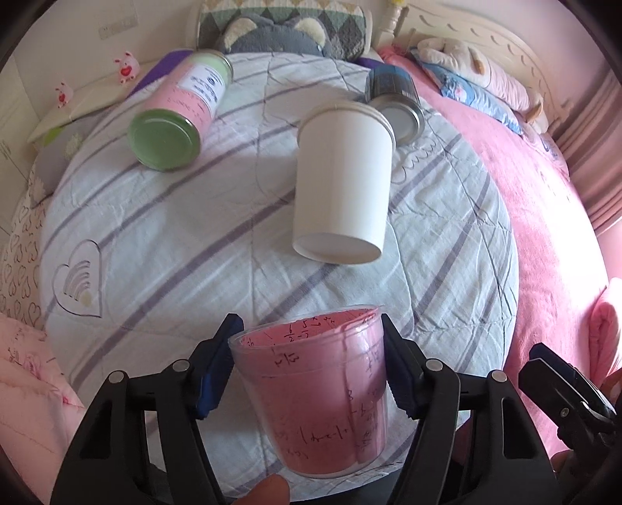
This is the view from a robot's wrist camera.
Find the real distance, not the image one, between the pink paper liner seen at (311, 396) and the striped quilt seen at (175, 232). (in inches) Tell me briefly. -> Around 5.5 inches.
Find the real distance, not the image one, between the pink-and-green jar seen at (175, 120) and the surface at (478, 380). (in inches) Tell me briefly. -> Around 8.7 inches.
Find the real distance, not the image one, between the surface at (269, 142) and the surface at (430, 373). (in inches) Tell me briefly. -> Around 8.2 inches.
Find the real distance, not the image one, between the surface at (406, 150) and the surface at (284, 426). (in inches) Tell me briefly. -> Around 10.3 inches.
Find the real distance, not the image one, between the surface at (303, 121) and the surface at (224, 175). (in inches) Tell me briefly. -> Around 3.0 inches.
